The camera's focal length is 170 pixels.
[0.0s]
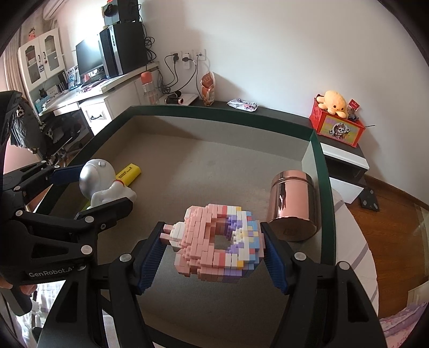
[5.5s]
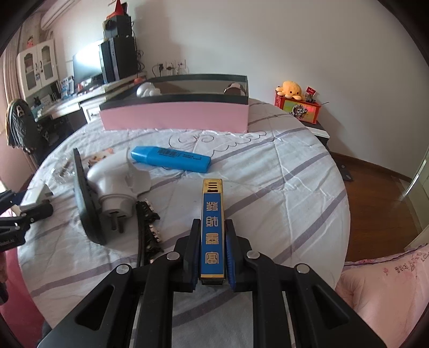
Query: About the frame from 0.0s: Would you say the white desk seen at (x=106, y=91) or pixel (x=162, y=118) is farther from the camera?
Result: The white desk seen at (x=106, y=91)
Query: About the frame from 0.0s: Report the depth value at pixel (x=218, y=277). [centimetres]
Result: 7.7 cm
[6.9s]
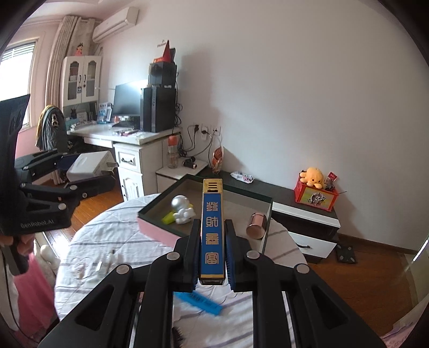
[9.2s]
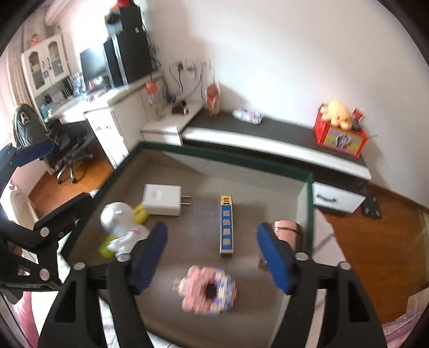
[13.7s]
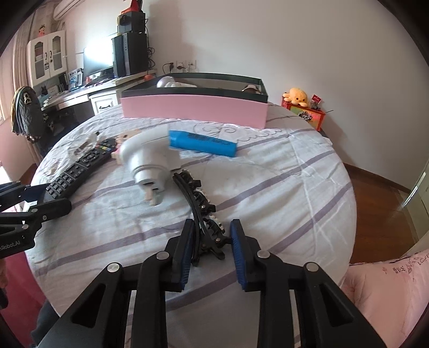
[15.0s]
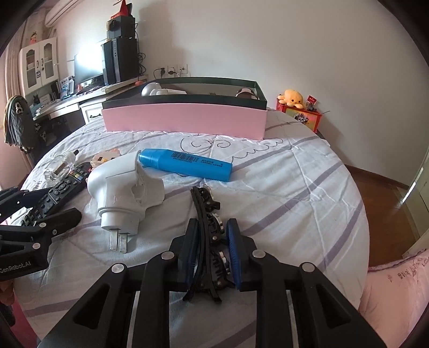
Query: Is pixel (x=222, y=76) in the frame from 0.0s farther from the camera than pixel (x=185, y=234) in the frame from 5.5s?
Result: Yes
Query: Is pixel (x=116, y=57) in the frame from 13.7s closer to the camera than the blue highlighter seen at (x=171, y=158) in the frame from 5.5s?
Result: No
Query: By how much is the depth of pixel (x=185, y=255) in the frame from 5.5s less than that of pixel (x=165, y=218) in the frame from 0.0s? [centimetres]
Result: 8.7 cm
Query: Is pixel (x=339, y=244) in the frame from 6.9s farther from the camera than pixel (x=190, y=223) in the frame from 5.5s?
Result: Yes
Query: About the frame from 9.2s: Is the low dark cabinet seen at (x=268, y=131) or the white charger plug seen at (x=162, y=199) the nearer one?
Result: The white charger plug
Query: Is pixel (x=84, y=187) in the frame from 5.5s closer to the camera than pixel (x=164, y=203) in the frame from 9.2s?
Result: Yes
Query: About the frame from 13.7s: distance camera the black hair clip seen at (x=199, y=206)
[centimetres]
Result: 12.7 cm
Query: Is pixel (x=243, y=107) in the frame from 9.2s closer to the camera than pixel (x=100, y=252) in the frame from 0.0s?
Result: No
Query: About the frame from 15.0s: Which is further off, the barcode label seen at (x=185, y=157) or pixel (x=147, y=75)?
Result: Pixel (x=147, y=75)
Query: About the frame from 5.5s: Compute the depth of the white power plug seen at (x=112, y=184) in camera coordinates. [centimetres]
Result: 12.1 cm
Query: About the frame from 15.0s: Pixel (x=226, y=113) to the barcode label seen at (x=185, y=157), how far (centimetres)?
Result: 9.5 cm
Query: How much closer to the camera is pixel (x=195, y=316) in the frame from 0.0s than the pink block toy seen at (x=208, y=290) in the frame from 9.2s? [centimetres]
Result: 4.3 cm
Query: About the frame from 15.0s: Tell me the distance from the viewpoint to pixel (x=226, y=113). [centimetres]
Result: 21.2 cm
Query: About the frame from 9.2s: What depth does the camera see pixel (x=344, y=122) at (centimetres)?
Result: 64.4 cm
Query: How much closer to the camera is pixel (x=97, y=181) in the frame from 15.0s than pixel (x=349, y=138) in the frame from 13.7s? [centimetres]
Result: 105.9 cm
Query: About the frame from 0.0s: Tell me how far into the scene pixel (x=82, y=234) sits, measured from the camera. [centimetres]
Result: 7.8 cm
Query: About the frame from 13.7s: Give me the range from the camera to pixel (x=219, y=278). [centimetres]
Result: 9.2 cm
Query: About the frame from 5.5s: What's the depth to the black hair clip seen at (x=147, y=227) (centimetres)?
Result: 12.3 cm
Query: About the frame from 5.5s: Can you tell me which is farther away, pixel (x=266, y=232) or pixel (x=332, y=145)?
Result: Pixel (x=332, y=145)
